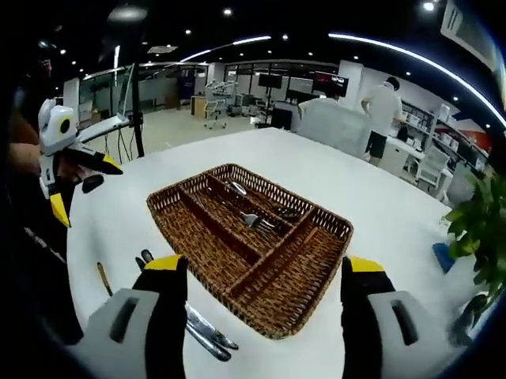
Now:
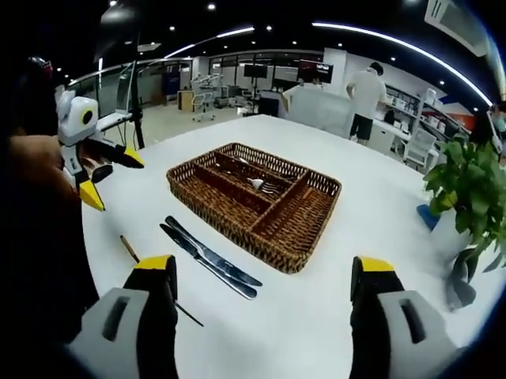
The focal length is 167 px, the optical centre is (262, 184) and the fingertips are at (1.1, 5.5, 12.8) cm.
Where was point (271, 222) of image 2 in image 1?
[260, 274]
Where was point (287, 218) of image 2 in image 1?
[281, 269]
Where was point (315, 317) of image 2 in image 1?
out of view
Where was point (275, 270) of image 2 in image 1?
[257, 334]
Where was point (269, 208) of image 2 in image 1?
[257, 263]
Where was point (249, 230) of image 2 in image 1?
[226, 294]
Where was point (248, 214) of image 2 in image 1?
[234, 261]
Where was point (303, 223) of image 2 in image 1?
[300, 276]
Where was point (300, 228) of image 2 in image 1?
[295, 284]
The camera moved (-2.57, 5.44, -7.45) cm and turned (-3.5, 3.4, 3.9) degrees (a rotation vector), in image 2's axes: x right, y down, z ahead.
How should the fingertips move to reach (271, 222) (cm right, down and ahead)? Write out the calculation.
Match in image 1: (260, 274)
Lens distortion: too large to triangulate
Estimated depth ≈ 31.6 cm
Right of the camera = (x - centre x) · depth / focal length = (271 - 262) · 31.6 / 167 = 1.7 cm
Down from the camera = (y - centre y) · depth / focal length = (222 - 184) · 31.6 / 167 = 7.2 cm
Offset = (right, down, depth) - fingertips = (1.7, 7.2, 31.6) - (1.1, 5.5, 12.8) = (0.6, 1.7, 18.8) cm
Between the fingers? no
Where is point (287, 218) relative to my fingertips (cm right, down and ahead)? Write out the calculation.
Match in image 1: (281, 269)
Lens distortion: too large to triangulate
Estimated depth ≈ 33.0 cm
Right of the camera ≈ 5.1 cm
Down from the camera ≈ 6.9 cm
Offset = (right, down, depth) - fingertips = (5.1, 6.9, 33.0) - (1.1, 5.5, 12.8) = (4.0, 1.4, 20.2) cm
Between the fingers? no
